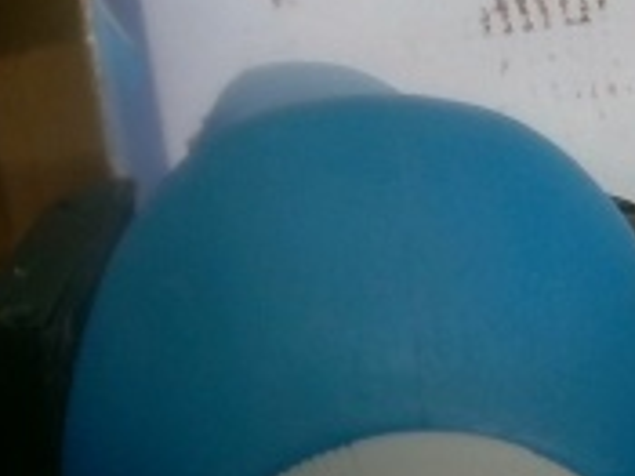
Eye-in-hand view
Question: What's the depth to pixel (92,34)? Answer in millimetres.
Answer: Approximately 265 mm.

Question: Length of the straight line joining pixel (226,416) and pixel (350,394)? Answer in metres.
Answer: Approximately 0.010 m.

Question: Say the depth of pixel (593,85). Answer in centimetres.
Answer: Approximately 45.9 cm.

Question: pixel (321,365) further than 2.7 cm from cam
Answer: Yes.

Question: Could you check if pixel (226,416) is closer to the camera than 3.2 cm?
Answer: No.

